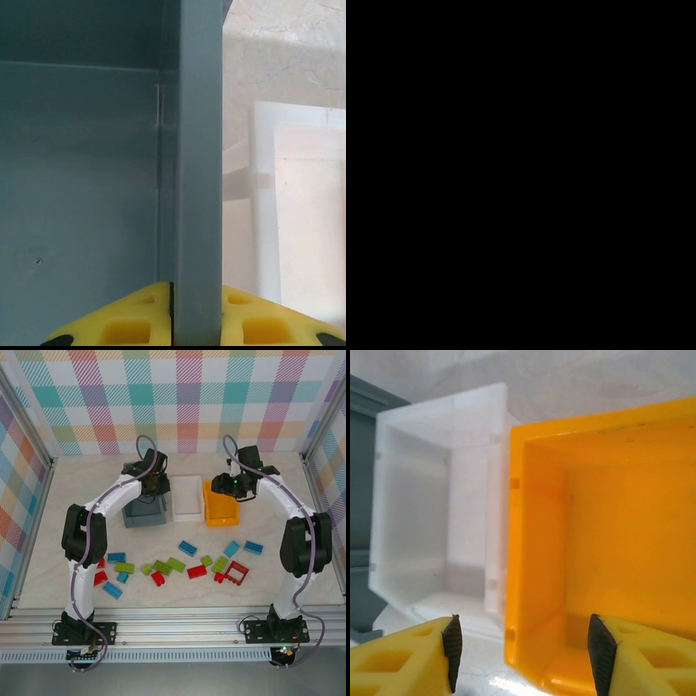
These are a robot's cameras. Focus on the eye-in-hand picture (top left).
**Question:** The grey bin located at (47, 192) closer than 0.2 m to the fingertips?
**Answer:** Yes.

